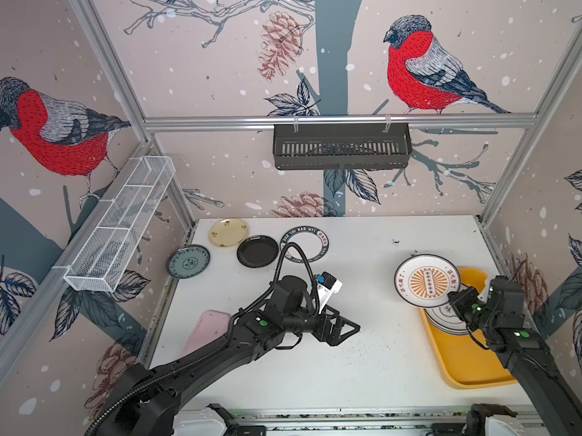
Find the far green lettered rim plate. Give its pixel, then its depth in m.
(322, 237), 1.159 m
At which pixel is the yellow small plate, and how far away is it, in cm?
(234, 232), 118.5 cm
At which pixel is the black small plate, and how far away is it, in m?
(259, 251), 1.101 m
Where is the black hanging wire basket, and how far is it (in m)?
(387, 145), 0.950 m
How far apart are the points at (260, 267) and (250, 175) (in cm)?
33.6
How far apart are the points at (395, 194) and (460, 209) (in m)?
0.268
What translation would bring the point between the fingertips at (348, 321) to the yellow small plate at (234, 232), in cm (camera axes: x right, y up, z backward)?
-40.0, 24.2, -41.6
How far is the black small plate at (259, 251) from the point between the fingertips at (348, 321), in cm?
47.2
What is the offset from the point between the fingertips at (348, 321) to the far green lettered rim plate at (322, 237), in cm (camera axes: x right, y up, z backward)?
-6.4, 22.1, -38.9
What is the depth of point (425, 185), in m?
1.161
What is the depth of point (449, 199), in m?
1.206
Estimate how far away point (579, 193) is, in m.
0.795
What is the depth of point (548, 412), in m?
0.478
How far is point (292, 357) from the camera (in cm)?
87.8
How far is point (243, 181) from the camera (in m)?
1.138
